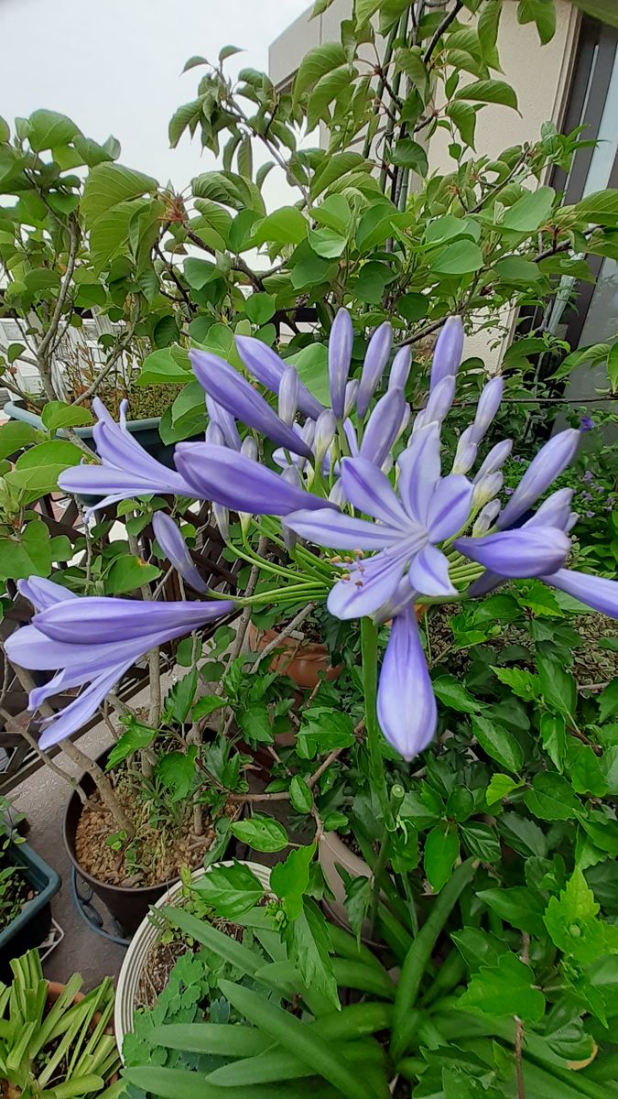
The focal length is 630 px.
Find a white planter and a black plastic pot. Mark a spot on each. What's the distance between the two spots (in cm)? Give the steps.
White planter: pixel (144, 947), depth ~ 65.3 cm
Black plastic pot: pixel (110, 895), depth ~ 72.2 cm
Difference in the image plane ~ 5.9 cm
Depth difference = 72.2 - 65.3 = 6.9 cm
Straight-line distance = sqrt(difference in the image plane**2 + depth difference**2) = sqrt(5.9**2 + 6.9**2) = 9.1 cm
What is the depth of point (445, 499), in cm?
27.4
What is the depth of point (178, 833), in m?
0.784
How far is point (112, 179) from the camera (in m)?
0.444
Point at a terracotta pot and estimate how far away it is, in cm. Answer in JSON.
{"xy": [296, 658], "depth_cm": 89.6}
